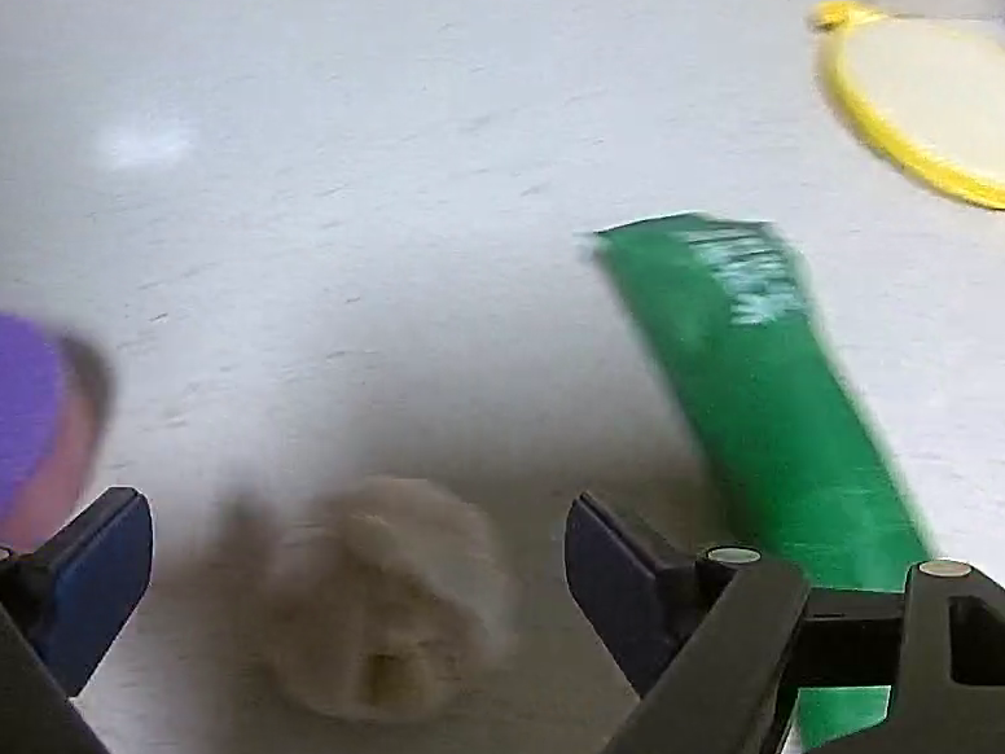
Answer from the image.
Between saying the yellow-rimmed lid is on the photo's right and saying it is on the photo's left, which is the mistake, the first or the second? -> the second
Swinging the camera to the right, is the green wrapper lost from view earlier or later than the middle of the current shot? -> later
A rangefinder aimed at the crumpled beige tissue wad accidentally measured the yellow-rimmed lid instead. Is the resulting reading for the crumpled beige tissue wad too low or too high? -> too high
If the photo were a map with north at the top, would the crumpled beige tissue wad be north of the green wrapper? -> no
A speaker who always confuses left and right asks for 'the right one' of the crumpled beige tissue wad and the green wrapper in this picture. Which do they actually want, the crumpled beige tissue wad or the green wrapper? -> the crumpled beige tissue wad
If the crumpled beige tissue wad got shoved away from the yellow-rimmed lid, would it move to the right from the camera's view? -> no
